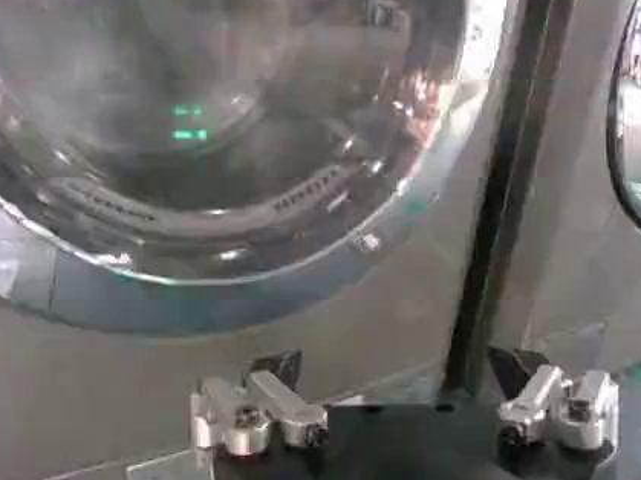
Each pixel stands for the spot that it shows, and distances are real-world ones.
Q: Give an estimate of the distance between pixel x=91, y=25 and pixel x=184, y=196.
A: 7 inches
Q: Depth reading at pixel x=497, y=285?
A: 28 inches
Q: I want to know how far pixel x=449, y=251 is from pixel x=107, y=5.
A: 18 inches
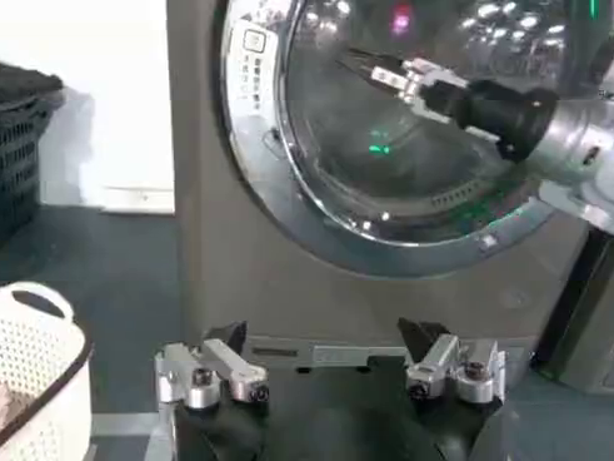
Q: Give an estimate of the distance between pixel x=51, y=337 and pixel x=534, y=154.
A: 25 inches
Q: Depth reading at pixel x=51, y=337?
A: 23 inches
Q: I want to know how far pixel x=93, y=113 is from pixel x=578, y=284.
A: 49 inches
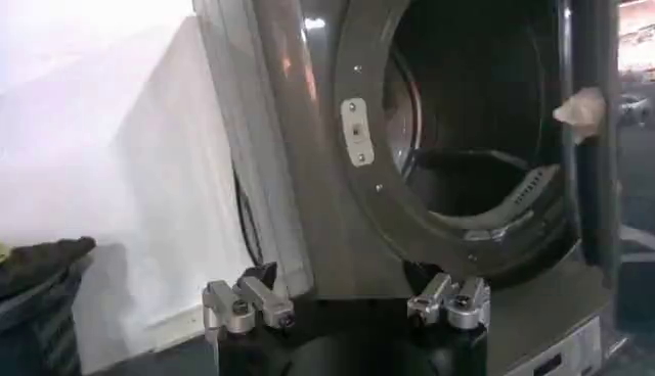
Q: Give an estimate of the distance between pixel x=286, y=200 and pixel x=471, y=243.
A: 11 inches
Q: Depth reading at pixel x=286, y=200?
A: 18 inches
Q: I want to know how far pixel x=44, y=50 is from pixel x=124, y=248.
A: 21 inches
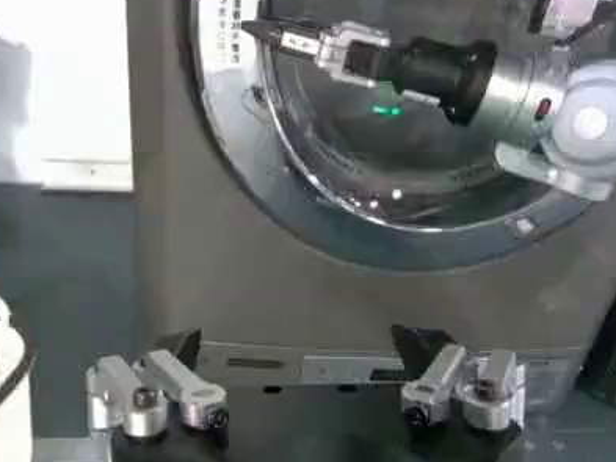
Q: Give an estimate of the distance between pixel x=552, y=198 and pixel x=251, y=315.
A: 16 inches
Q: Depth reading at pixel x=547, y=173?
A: 17 inches
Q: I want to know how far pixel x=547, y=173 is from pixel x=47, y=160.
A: 47 inches
